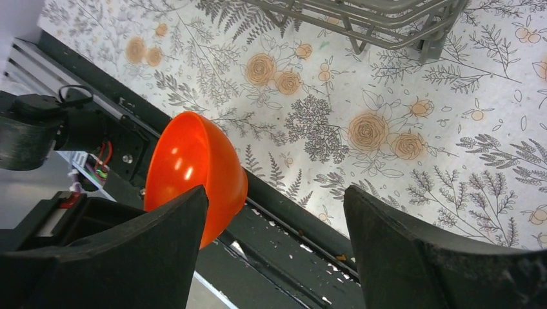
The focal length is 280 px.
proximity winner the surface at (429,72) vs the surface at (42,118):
the surface at (429,72)
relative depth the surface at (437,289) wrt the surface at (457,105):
-7.7 inches
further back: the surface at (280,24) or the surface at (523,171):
the surface at (280,24)
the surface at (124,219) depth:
8.9 inches
